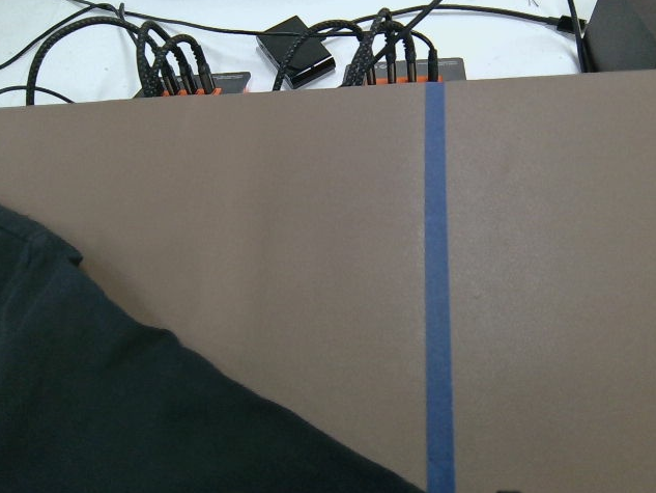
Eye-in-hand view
Along the camera's viewing axis, pixel (601, 190) is 21.6 cm out.
The estimated depth of pixel (151, 254) from the camera is 23.5 cm.
The scene depth at pixel (280, 255) is 22.4 cm.
